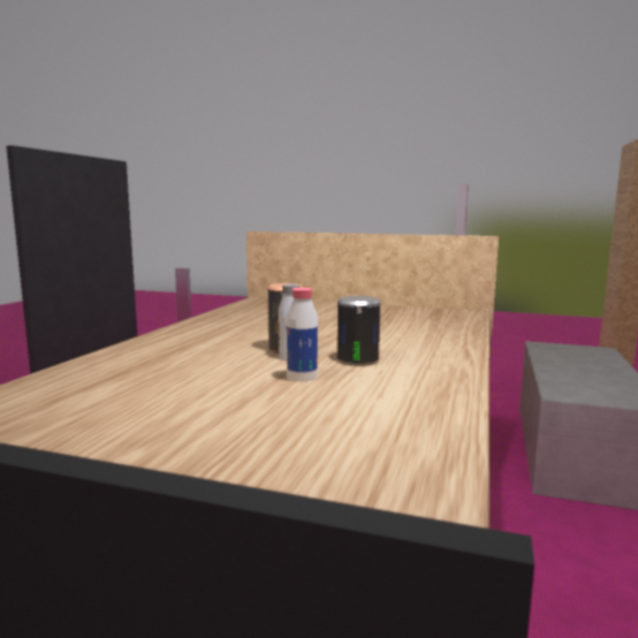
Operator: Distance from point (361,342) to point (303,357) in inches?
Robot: 4.9
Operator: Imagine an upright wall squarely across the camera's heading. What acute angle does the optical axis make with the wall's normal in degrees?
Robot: 12
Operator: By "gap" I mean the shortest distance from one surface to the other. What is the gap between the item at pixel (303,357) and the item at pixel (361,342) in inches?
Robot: 2.8
